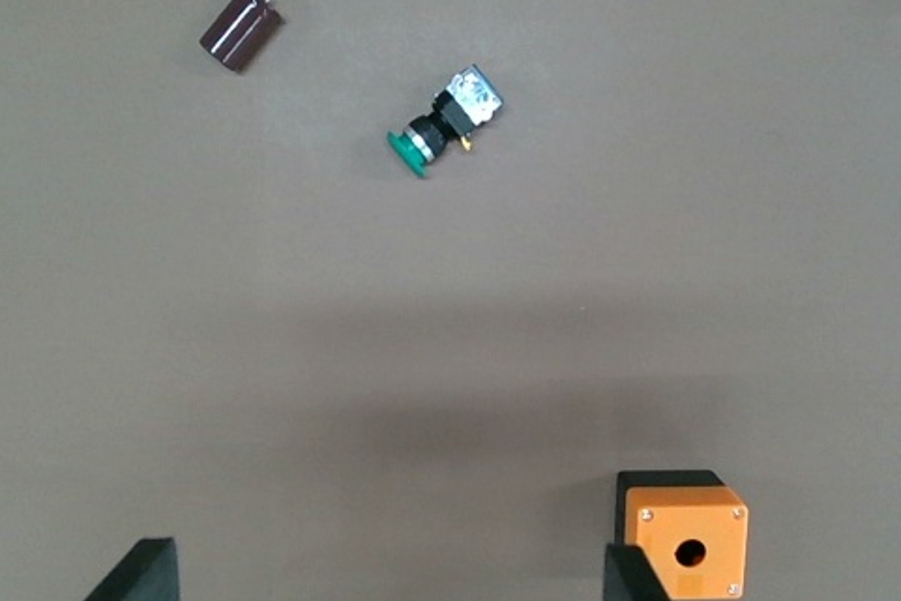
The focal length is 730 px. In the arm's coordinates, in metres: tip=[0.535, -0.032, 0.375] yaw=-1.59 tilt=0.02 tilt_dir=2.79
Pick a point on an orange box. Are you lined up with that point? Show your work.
Orange box: pixel (688, 521)
Spot straight below the gripper: (428, 306)
Offset right in the image ≈ 0.180 m
Offset up in the image ≈ -0.146 m
Image right, in the arm's axes = (cos(yaw), sin(yaw)) = (cos(-1.59), sin(-1.59)) = (-0.019, -1.000)
Image up, in the arm's axes = (-sin(yaw), cos(yaw)) = (1.000, -0.019)
Move = offset right × image right + offset up × image up = 0.180 × (-0.019, -1.000) + (-0.146) × (1.000, -0.019) = (-0.149, -0.177) m
New position = tip + move = (0.535, -0.032) + (-0.149, -0.177) = (0.386, -0.209) m
Length of the move = √((-0.149)² + (-0.177)²) = 0.231 m
Lined up (within 0.02 m)? 0.231 ≥ 0.02, so no
